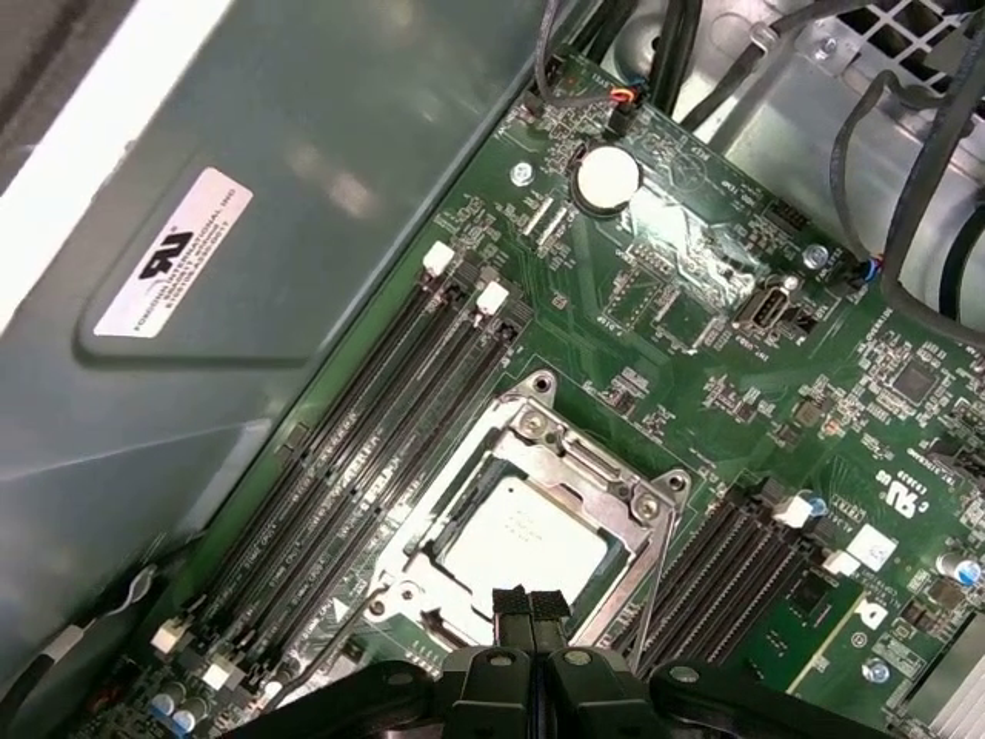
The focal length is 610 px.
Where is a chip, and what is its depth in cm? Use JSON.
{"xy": [914, 384], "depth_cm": 20.0}
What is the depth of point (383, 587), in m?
0.20
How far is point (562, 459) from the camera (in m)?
0.20
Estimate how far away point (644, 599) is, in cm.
20.4
